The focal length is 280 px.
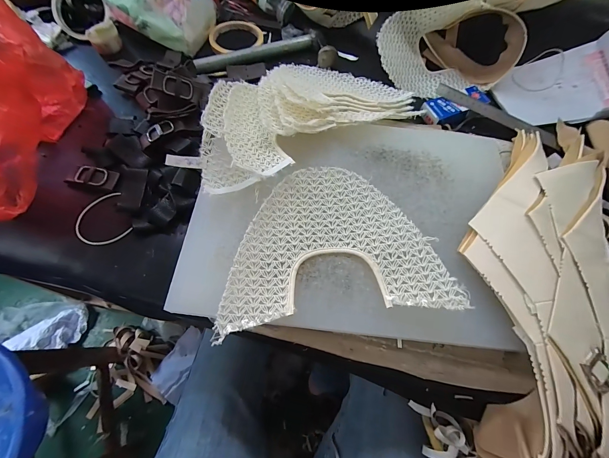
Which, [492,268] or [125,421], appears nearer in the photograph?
[492,268]

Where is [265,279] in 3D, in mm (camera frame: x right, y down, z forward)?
(-38, 48, 266)

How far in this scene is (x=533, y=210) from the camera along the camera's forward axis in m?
0.288

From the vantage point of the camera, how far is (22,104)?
0.273 meters

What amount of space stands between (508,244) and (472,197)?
0.070m

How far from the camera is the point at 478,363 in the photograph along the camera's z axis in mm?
271

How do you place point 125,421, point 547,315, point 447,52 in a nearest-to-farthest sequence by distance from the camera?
1. point 547,315
2. point 447,52
3. point 125,421

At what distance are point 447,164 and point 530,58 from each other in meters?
0.338

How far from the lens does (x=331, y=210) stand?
303 millimetres

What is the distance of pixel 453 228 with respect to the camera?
305 mm

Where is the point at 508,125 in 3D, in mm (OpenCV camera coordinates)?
(308, -156, 420)

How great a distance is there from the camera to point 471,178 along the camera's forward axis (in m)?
0.336

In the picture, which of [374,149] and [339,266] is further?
[374,149]

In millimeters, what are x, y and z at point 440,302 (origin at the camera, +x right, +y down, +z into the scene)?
(121, 65, 249)

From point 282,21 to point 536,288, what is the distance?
551 mm

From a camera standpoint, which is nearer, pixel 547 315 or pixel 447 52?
pixel 547 315

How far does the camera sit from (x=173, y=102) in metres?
0.368

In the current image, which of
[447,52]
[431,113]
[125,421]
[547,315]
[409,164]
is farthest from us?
[125,421]

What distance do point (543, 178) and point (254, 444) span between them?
47.1 cm

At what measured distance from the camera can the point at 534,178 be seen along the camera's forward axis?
31.4 centimetres

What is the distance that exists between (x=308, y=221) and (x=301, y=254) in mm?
39

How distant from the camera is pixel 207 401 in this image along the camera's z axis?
1.151ft

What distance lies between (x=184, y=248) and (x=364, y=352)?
0.678 ft
